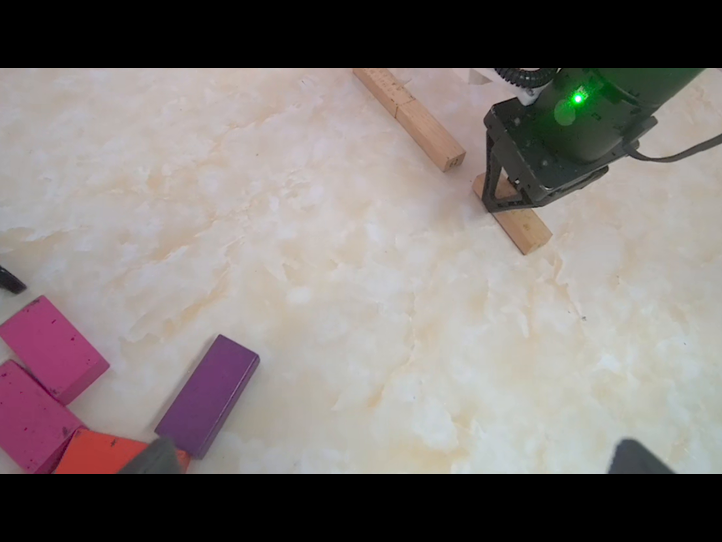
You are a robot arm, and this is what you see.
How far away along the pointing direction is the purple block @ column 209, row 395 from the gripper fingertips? 12.3 cm
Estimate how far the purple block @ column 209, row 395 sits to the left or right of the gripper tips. left 10.8 cm
